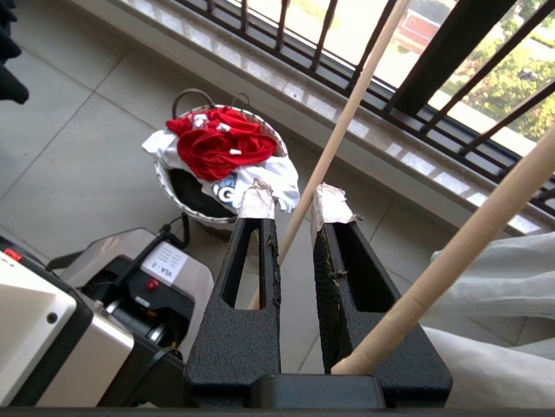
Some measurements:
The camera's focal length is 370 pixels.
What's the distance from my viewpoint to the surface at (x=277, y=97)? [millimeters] 1216 millimeters.
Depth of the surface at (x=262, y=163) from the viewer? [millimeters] That's 1037 millimeters.
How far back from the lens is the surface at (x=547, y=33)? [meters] Estimated at 0.745 meters.
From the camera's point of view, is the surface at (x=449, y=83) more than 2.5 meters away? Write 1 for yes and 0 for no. 0
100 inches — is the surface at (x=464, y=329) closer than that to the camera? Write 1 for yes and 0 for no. 1
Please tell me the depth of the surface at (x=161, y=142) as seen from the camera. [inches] Looks like 41.0 inches.
